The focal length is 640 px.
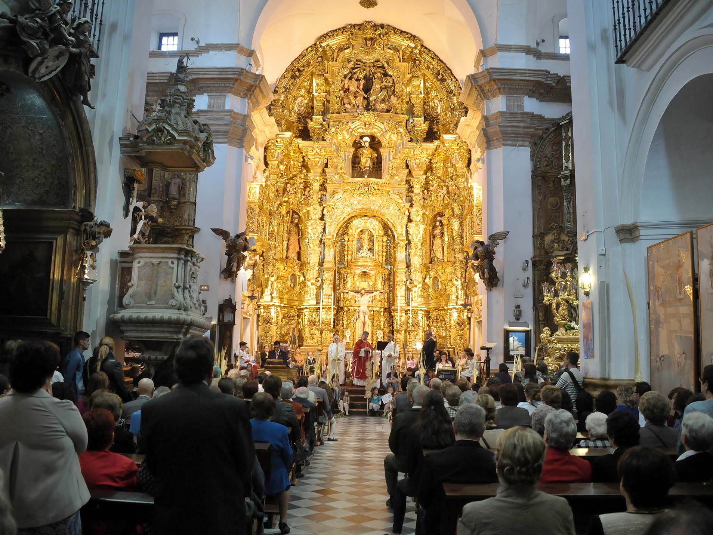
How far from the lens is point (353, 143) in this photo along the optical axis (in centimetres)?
2445

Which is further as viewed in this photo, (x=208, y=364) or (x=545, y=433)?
(x=545, y=433)

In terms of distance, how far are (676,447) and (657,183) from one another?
6542mm

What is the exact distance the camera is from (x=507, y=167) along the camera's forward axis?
17.3 meters

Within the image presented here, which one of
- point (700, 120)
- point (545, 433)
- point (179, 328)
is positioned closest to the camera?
point (545, 433)

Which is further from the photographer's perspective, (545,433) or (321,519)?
(321,519)

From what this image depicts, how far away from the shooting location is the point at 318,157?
949 inches

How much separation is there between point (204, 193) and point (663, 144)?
1136 centimetres

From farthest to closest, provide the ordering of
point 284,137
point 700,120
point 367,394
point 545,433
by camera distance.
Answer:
point 284,137, point 367,394, point 700,120, point 545,433

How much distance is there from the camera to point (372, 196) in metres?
24.2

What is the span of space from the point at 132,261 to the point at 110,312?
804 millimetres

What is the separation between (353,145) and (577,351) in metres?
14.1

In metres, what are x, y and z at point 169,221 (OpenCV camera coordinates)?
(-5.02, -1.22, 17.07)

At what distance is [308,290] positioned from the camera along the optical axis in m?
23.9

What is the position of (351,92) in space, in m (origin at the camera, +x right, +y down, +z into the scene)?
(-0.18, -6.66, 24.42)

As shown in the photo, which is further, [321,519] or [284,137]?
[284,137]

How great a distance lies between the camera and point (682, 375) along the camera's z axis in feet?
27.6

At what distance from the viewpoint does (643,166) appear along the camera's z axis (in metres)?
9.86

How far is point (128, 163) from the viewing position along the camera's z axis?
9.25 m

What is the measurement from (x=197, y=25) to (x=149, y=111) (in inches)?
439

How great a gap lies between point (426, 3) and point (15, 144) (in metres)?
17.0

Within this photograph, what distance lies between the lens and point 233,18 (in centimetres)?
1803

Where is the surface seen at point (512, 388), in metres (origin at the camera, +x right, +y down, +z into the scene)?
(1.39, 1.08, 5.69)
